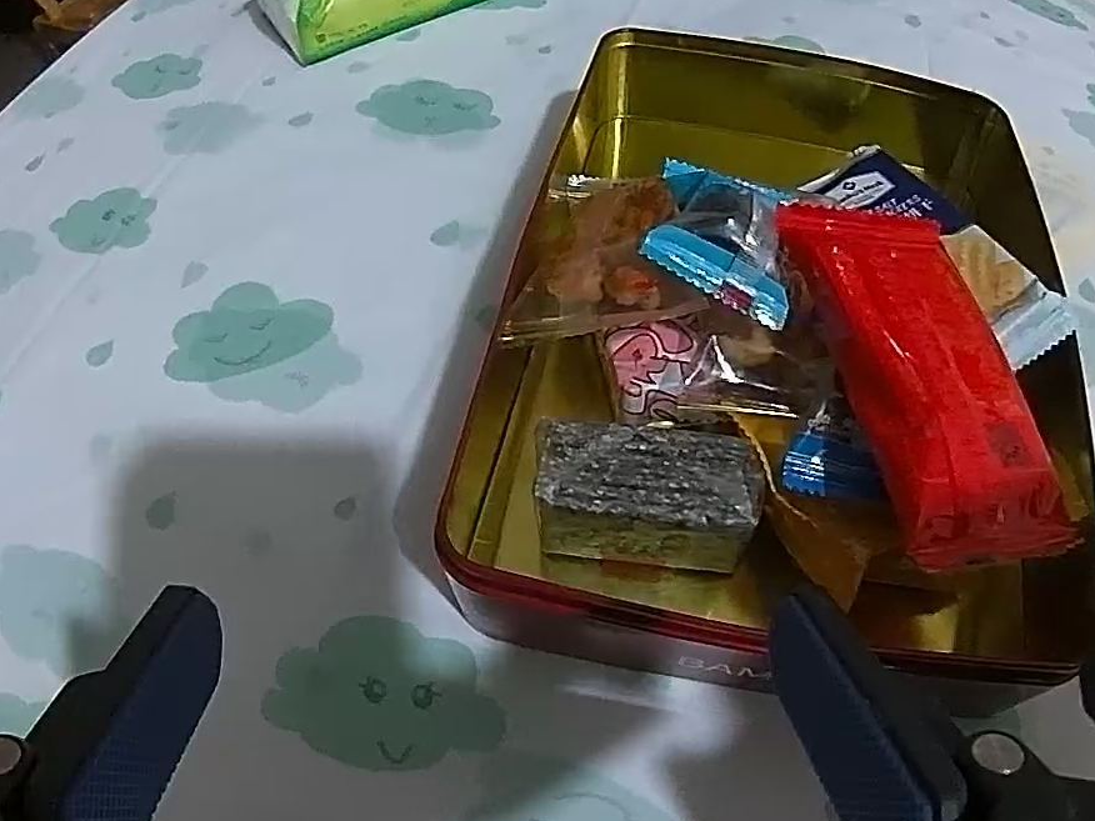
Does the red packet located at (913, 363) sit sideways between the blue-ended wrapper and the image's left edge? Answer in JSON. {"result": "no"}
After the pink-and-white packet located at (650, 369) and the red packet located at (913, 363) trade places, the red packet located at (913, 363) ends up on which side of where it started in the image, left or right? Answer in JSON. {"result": "left"}
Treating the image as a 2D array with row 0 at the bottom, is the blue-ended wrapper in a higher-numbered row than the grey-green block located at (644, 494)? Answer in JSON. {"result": "yes"}
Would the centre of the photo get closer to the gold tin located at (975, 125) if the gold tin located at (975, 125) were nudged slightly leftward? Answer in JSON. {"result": "yes"}
